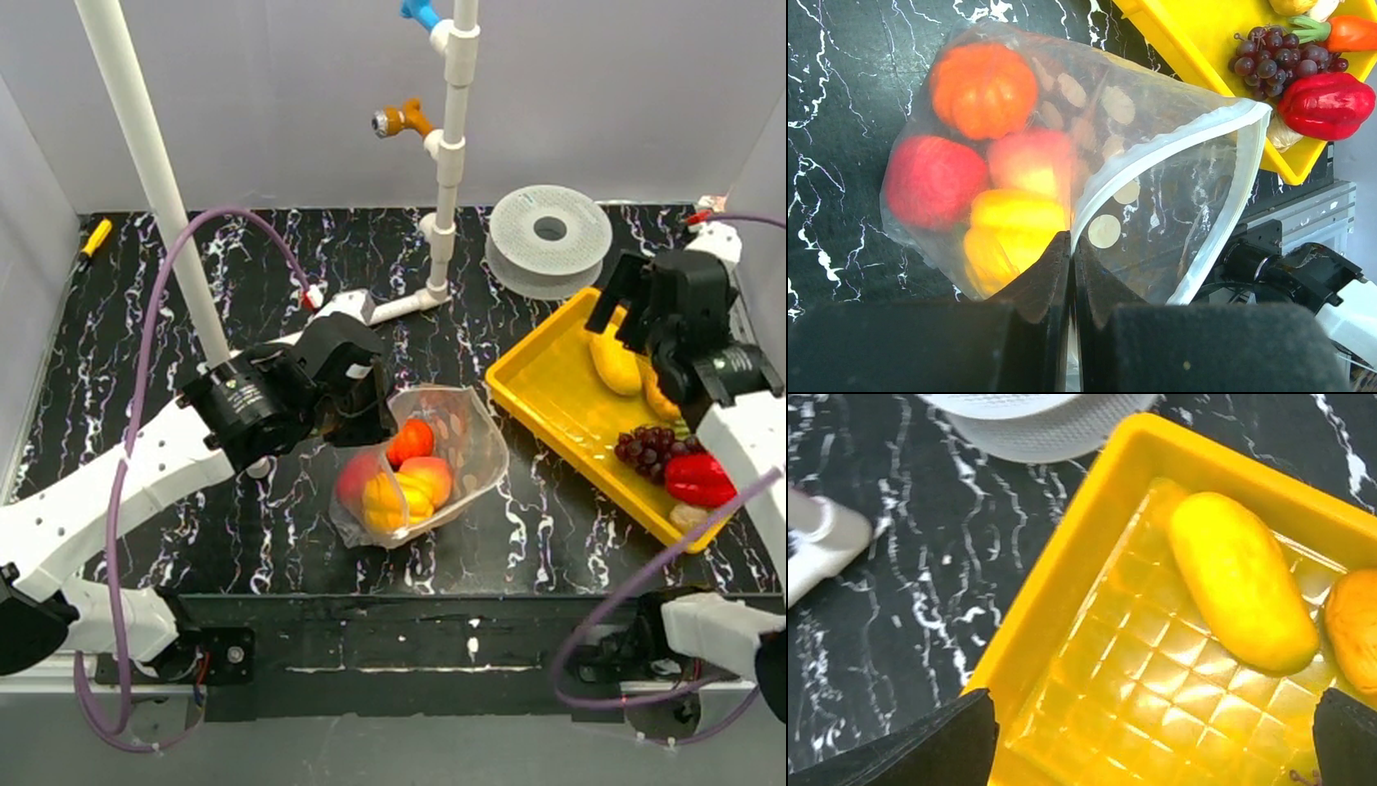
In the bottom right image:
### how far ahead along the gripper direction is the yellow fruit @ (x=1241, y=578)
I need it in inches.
approx. 5.6 inches

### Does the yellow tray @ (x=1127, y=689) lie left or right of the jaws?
left

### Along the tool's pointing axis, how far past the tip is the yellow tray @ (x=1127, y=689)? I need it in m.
approx. 0.127 meters

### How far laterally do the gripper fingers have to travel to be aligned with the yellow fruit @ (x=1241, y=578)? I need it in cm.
right: 5.6 centimeters

